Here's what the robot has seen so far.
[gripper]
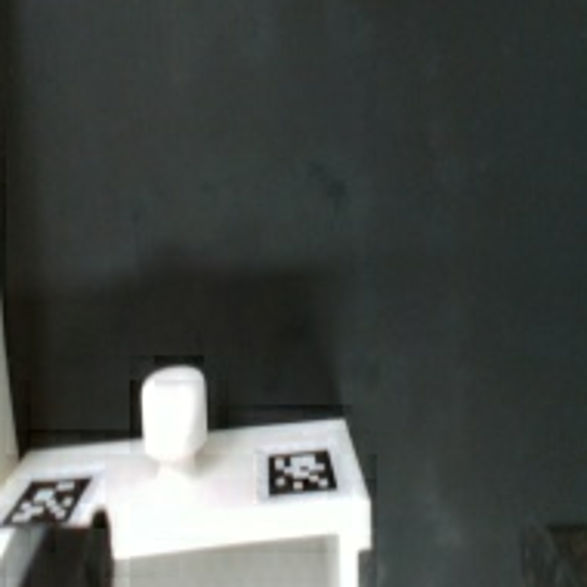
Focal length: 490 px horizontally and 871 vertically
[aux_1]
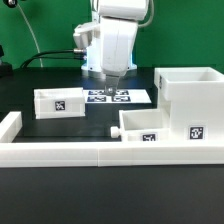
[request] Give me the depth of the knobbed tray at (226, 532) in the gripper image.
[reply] 13.4 centimeters
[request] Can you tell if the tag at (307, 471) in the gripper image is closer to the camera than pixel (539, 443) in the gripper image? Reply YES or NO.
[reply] YES
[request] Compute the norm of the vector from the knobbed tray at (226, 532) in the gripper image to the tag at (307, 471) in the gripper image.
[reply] 2.7 centimeters
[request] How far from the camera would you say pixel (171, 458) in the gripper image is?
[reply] 14.3 centimeters
